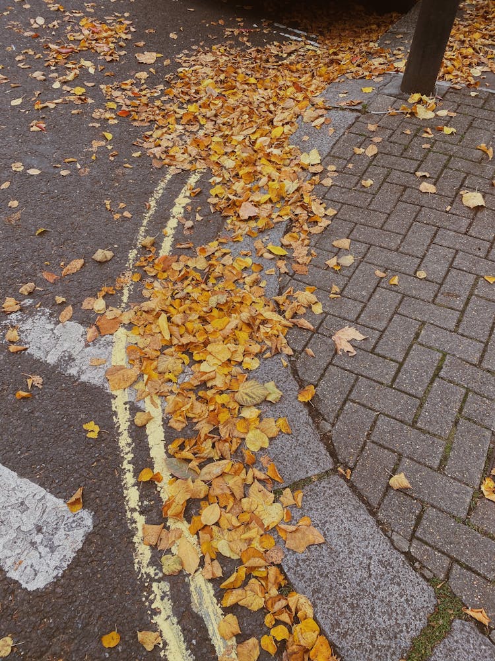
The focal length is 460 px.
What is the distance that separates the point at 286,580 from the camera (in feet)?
7.45

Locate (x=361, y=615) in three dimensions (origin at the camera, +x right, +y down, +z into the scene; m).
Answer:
(0.53, 1.32, 2.15)

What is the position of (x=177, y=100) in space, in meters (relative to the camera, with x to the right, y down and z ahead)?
(-0.84, -2.77, 5.59)

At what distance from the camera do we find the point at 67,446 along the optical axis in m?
2.81

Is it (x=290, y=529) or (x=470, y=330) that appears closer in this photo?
(x=290, y=529)

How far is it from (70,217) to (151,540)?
2.95 meters

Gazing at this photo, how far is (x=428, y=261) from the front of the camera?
3.50 meters

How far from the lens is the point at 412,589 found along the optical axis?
220cm

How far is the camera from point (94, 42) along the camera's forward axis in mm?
6402

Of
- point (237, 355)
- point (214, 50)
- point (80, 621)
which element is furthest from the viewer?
point (214, 50)

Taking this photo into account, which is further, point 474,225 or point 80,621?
point 474,225

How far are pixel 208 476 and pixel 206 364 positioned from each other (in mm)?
744

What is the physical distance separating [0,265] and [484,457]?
3.75m

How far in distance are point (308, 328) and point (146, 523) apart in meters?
1.59

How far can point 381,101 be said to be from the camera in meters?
4.89

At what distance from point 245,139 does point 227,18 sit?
147 inches

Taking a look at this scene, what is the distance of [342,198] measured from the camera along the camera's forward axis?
13.3 feet

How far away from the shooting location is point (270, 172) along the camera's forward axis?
436cm

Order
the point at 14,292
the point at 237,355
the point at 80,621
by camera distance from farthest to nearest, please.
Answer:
the point at 14,292 > the point at 237,355 > the point at 80,621

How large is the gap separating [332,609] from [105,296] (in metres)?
2.59

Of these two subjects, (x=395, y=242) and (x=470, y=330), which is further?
(x=395, y=242)

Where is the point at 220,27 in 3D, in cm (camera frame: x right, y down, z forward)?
(-41, -458, 703)

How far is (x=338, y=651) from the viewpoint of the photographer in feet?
6.81
